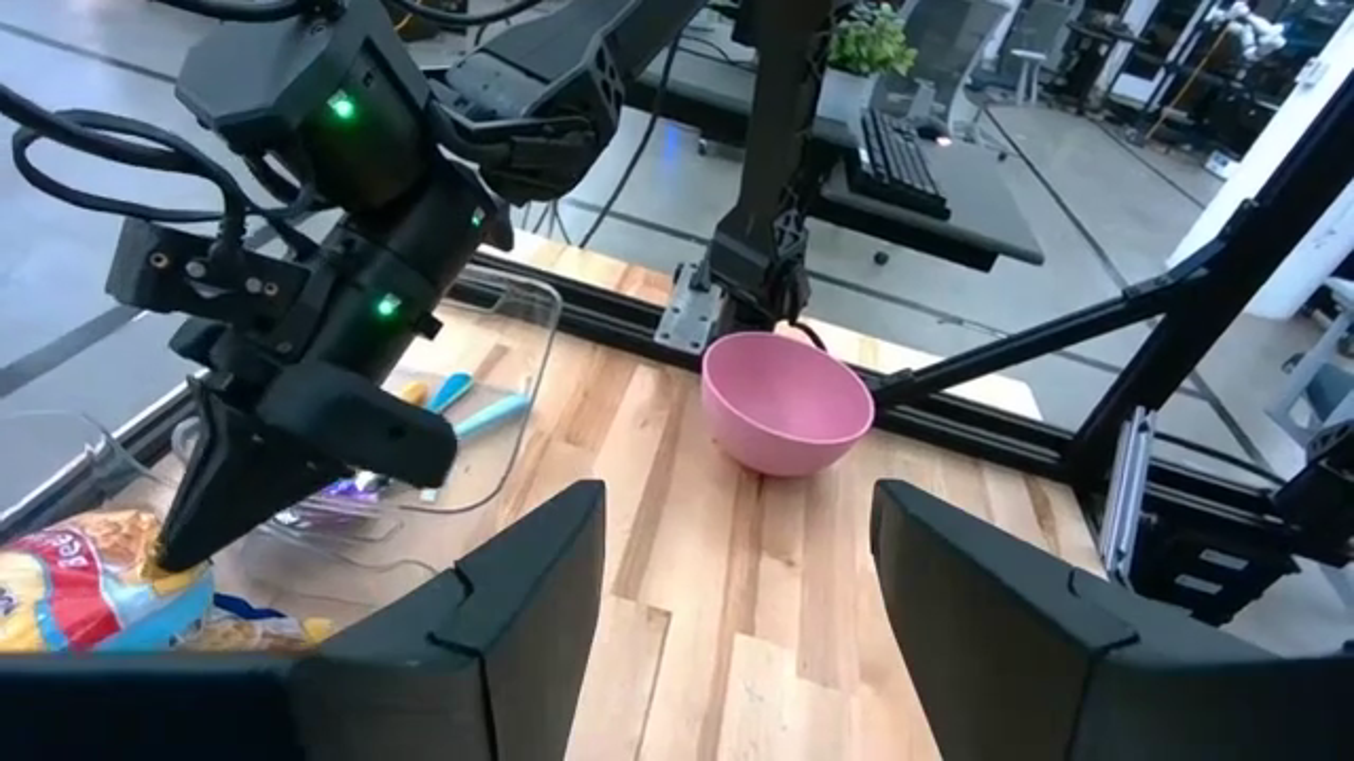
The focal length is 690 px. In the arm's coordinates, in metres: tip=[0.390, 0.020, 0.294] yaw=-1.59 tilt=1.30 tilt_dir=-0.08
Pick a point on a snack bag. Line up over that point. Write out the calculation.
Snack bag: at (81, 599)
Spot straight below the gripper: below the picture
Error right in the picture ≈ -0.214 m
Error up in the picture ≈ 0.094 m
Picture right, in the arm's axes = (cos(yaw), sin(yaw)) = (cos(-1.59), sin(-1.59)) = (-0.019, -1.000)
Picture up, in the arm's axes = (-sin(yaw), cos(yaw)) = (1.000, -0.019)
Move = error right · picture right + error up · picture up = -0.214 · (-0.019, -1.000) + 0.094 · (1.000, -0.019) = (0.098, 0.212) m
New position = tip + move = (0.390, 0.020) + (0.098, 0.212) = (0.488, 0.232) m
Length of the move = √(0.098² + 0.212²) = 0.234 m
Lined up before the move (within 0.02 m)? 0.234 ≥ 0.02, so no
